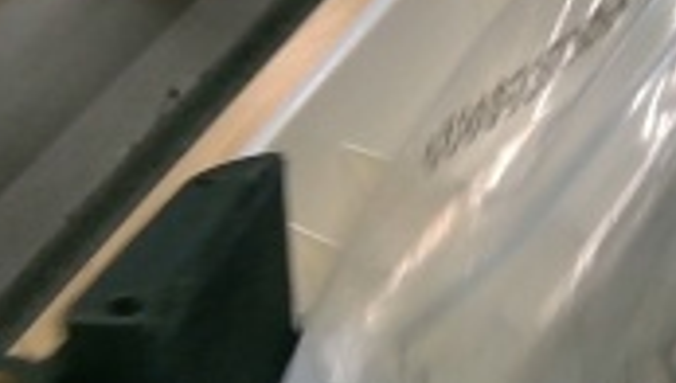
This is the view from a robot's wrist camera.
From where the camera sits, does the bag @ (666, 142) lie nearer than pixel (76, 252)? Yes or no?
Yes.
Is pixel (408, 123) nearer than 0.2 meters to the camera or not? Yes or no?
No.
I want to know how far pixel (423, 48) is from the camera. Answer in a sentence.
The range from the camera to pixel (423, 48) is 438 millimeters.
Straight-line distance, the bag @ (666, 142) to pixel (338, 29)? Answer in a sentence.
The distance from the bag @ (666, 142) to pixel (338, 29) is 507 millimeters.
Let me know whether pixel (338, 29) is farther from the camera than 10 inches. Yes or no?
Yes.
